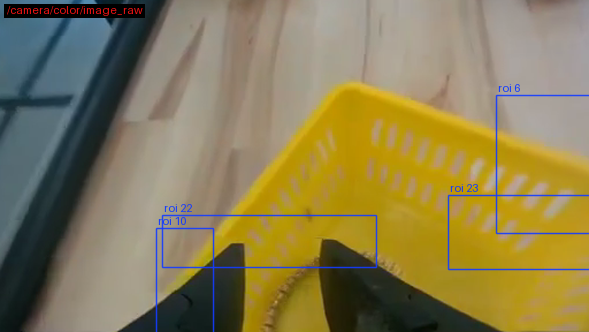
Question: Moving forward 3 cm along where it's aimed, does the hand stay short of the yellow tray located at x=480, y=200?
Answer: yes

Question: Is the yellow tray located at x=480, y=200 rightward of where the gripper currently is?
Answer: yes

